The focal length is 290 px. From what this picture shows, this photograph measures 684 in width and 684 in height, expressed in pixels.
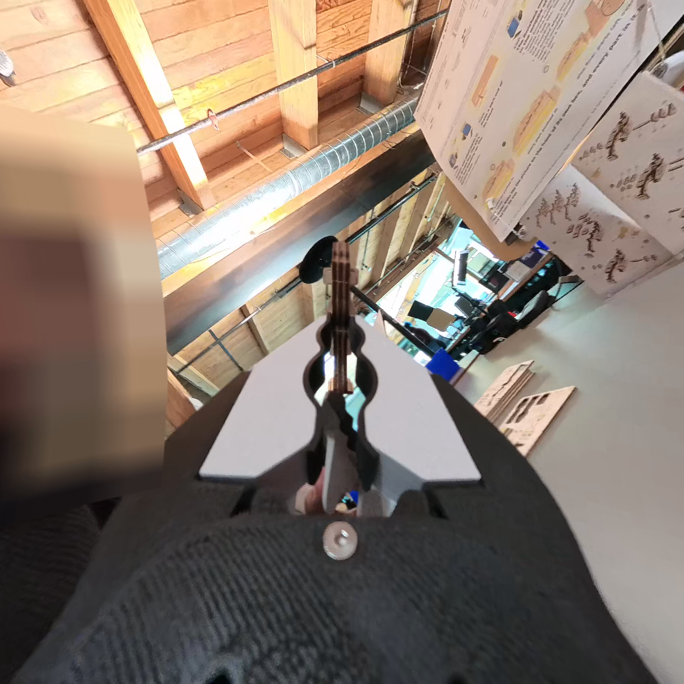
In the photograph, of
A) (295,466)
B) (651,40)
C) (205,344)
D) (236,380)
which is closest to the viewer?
(295,466)

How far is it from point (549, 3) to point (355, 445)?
1.837 ft

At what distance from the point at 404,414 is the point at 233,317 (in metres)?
4.669

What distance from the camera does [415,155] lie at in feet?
11.735

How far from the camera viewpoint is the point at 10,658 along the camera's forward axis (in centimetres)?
14.1

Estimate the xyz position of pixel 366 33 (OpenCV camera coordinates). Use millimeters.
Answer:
(246, -3159, 2940)

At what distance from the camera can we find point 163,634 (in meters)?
0.040

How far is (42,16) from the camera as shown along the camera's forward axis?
150.2 centimetres

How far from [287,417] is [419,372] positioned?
0.045 meters

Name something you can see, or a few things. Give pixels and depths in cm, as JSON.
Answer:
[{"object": "wooden model", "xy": [340, 314], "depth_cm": 14.0}]

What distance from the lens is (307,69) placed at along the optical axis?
7.707 ft

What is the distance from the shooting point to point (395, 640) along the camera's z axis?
40 millimetres

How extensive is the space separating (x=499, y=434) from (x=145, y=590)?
0.078 meters

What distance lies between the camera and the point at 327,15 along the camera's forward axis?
2.549 metres

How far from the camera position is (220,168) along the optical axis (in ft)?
9.086

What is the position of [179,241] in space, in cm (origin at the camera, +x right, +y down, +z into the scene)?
(-119.9, -73.9, 211.6)

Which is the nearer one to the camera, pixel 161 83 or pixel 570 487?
pixel 570 487

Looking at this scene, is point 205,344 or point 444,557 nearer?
point 444,557
